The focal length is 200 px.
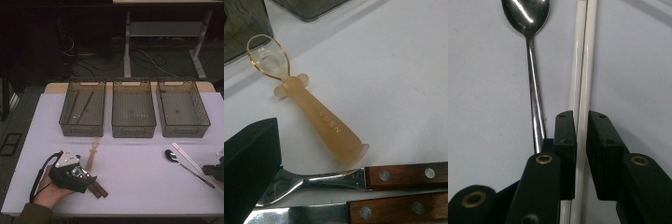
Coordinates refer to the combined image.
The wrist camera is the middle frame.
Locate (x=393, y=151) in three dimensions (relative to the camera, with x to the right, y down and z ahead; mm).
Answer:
(38, 26, 132)

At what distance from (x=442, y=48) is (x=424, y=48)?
19 mm

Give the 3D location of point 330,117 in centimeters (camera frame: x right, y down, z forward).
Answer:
(-0.3, 0.3, 12.8)

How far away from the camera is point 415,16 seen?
219mm

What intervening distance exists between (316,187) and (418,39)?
0.17m

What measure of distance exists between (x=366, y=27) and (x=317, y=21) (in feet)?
0.17

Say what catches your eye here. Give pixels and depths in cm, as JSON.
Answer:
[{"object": "amber plastic spoon", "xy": [316, 116], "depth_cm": 13.0}, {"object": "wooden-handled knife", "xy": [419, 207], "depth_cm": 10.1}, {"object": "wooden-handled fork", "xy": [400, 175], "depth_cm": 11.2}]

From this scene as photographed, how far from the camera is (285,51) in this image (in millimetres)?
188

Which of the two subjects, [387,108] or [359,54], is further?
[359,54]

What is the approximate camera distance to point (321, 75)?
171mm

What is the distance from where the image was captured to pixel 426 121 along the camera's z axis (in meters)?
0.14

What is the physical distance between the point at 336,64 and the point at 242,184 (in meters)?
0.13

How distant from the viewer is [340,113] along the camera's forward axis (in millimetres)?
150

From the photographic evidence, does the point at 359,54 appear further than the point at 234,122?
Yes

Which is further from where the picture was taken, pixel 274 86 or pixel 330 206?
pixel 274 86

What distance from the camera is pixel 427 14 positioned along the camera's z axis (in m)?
0.22

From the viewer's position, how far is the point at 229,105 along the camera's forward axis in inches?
6.16

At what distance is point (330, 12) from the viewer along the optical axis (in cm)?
22.2
